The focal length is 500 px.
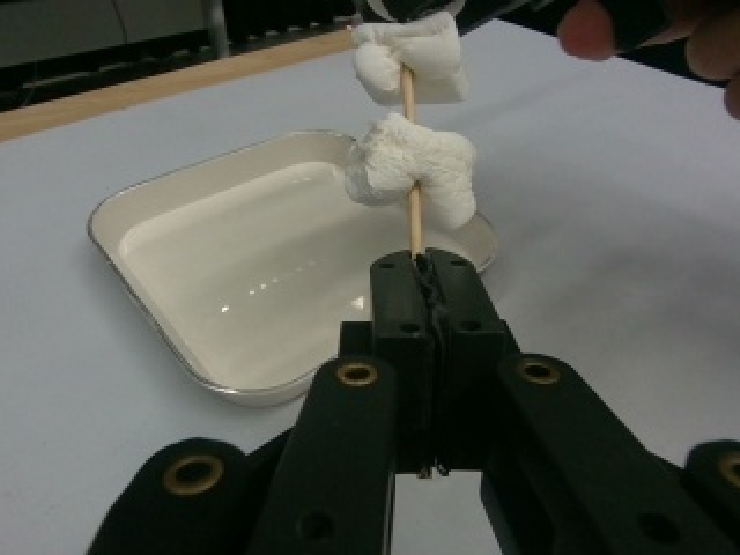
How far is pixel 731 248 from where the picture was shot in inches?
10.40

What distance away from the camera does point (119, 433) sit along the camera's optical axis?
172mm

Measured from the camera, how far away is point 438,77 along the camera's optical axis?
12.3cm

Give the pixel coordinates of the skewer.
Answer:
[412,209]

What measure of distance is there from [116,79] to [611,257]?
2.038 metres

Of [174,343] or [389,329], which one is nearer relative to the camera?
[389,329]

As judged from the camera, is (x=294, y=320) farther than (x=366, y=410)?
Yes

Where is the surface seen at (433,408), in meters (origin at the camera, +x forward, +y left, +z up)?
(0.079, -0.010, -0.021)

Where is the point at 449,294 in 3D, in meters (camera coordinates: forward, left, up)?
(0.087, -0.014, -0.003)

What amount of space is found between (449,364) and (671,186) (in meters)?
0.297

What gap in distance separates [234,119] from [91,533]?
27.3cm

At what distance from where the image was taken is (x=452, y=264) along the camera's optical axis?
9.9 centimetres

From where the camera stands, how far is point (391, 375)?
0.072 m

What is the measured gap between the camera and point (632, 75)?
0.442 meters

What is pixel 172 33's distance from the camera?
62.21 inches

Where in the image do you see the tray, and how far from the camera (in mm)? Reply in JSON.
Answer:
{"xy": [167, 336], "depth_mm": 182}

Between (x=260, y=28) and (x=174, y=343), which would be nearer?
(x=174, y=343)

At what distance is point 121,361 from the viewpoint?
19.4 centimetres

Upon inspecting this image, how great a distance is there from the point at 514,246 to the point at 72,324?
20.7 cm
